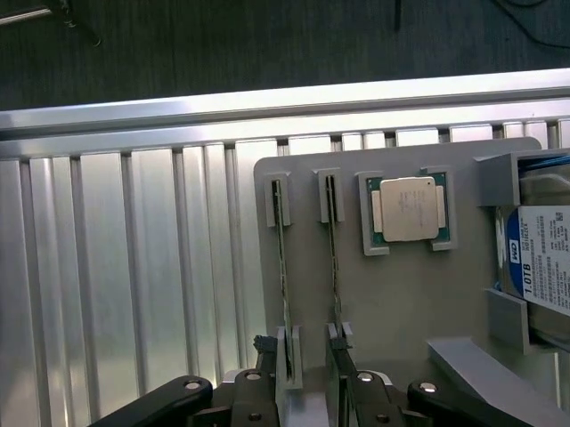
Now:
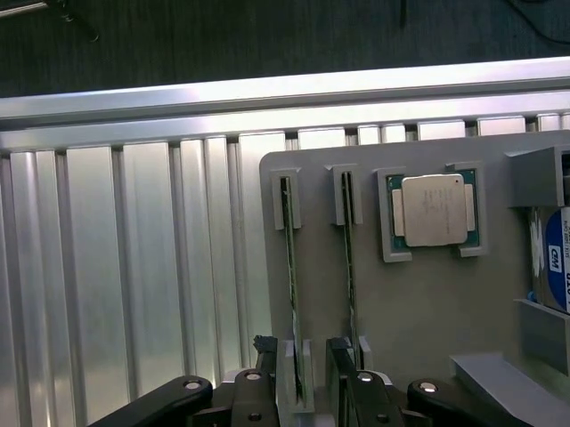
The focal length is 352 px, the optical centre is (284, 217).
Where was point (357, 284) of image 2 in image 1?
[341, 275]
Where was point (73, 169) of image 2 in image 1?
[86, 173]
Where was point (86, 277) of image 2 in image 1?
[98, 271]
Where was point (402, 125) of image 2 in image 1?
[381, 133]
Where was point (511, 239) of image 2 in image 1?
[479, 235]
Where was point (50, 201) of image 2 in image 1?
[65, 202]
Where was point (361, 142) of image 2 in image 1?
[344, 148]
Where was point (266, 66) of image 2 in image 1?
[264, 69]
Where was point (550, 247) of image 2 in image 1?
[511, 241]
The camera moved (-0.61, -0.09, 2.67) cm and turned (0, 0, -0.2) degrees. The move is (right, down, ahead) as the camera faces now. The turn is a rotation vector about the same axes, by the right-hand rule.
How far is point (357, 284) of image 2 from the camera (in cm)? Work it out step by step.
Match in image 1: (341, 275)
Lens distortion: small
Without the rotation = (341, 275) rotated by (0, 0, 0.2) degrees = (341, 275)
Parallax in x = 341 - 357 = -16 px
Pixels from centre = 341 - 284 = 57 px
Depth = (focal length * move right - pixels from centre * move ahead) / parallax = (352 * (-0.61) - 57 * 2.67) / (-16) = (-214.72 - 152.19) / (-16) = -366.91 / (-16) = 22.9 cm
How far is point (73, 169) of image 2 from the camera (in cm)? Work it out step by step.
Match in image 1: (86, 173)
Lens distortion: small
Without the rotation = (86, 173) rotated by (0, 0, 0.2) degrees = (86, 172)
Parallax in x = 86 - 73 = 13 px
Pixels from centre = 86 - 284 = -198 px
Depth = (focal length * move right - pixels from centre * move ahead) / parallax = (352 * (-0.61) - (-198) * 2.67) / 13 = (-214.72 - (-528.66)) / 13 = 313.94 / 13 = 24.1 cm
